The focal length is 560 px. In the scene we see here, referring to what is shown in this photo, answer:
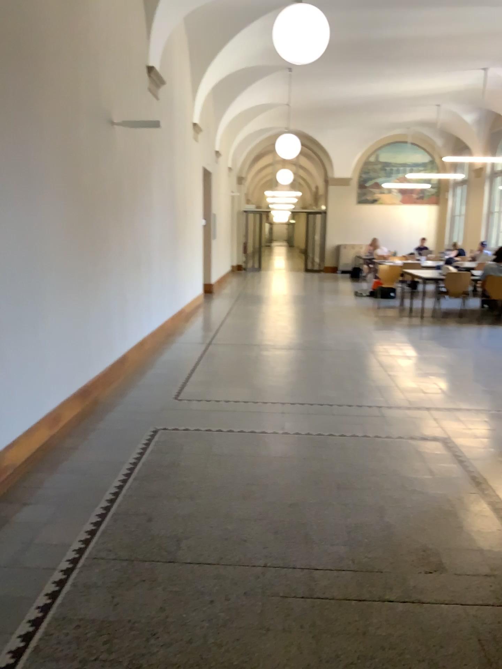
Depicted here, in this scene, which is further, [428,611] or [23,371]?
[23,371]

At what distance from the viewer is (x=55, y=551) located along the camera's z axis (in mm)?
2547

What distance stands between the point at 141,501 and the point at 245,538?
0.66m

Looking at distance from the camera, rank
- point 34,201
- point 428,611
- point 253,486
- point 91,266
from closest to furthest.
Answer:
point 428,611
point 253,486
point 34,201
point 91,266

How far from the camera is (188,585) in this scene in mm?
2336

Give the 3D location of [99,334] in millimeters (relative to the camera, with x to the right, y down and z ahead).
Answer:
(-1296, 63, 4848)

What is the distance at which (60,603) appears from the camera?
222 cm

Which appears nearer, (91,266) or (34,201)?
(34,201)

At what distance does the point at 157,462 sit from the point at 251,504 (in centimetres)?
79

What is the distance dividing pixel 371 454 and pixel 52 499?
1988 millimetres

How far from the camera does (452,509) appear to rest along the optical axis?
299 centimetres

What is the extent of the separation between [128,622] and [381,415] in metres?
2.84

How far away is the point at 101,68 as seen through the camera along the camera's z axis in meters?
4.74

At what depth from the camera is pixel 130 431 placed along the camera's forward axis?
4.04 m

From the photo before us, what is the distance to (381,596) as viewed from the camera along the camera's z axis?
7.53 ft

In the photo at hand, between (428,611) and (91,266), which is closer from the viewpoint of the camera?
(428,611)

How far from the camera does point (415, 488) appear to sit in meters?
3.24

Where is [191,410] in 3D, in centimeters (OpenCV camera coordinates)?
(-47, 67, 453)

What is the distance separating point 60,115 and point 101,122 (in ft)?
2.99

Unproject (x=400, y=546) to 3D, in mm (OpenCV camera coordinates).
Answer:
(705, 1029, 2646)

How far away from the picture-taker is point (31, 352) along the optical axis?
3475mm

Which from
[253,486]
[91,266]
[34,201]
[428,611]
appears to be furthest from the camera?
[91,266]

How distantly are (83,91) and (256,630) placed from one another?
154 inches
